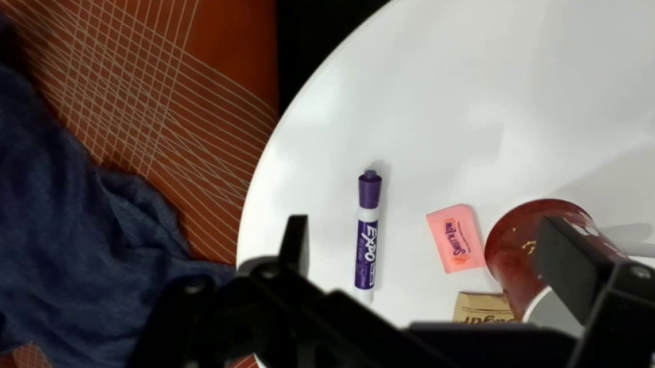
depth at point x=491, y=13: 27.0 cm
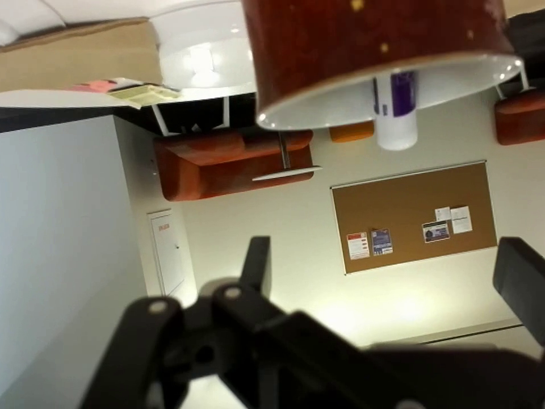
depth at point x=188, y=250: 471.3 cm
